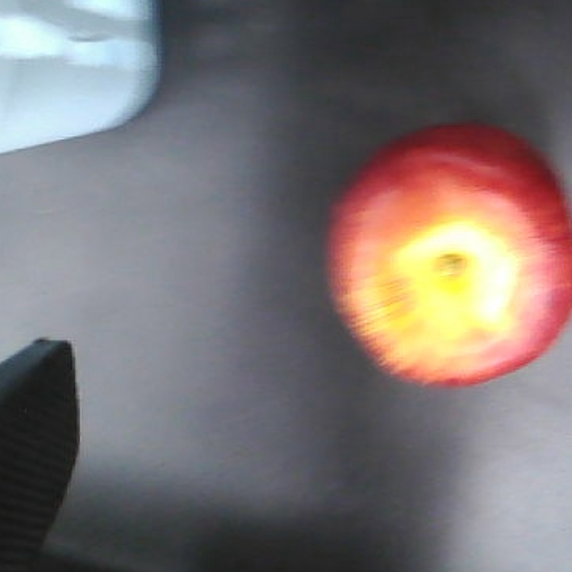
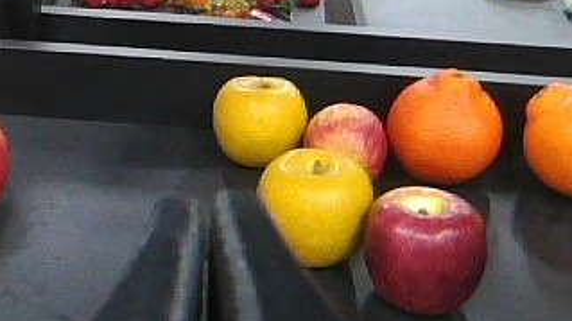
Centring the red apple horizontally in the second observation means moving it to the left.
